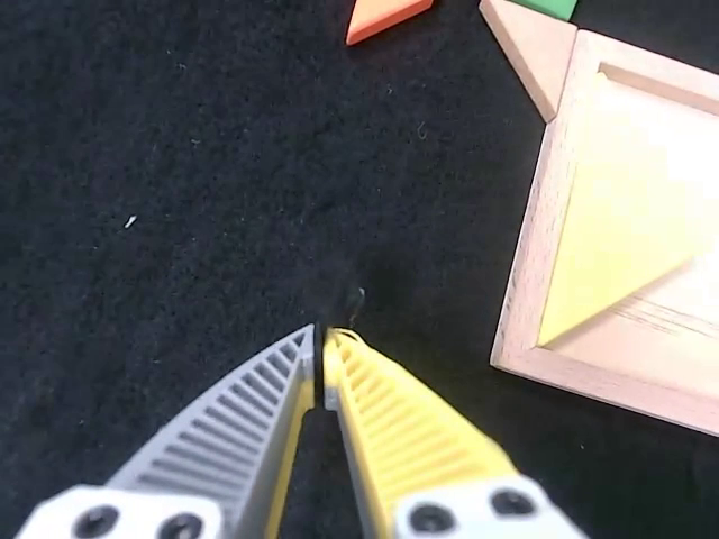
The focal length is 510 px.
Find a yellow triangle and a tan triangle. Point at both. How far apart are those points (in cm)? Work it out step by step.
Yellow triangle: pixel (629, 241), depth ≈ 16.9 cm
Tan triangle: pixel (528, 49), depth ≈ 17.7 cm
Difference across the image ≈ 7.3 cm
Depth difference = 17.7 - 16.9 = 0.8 cm
Straight-line distance = sqrt(difference across the image^2 + depth difference^2) = sqrt(7.3^2 + 0.8^2) = 7.3 cm
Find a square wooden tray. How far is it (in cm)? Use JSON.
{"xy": [528, 281], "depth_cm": 16.3}
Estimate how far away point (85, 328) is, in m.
0.15
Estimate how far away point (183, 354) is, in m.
0.15
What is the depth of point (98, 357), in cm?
14.8
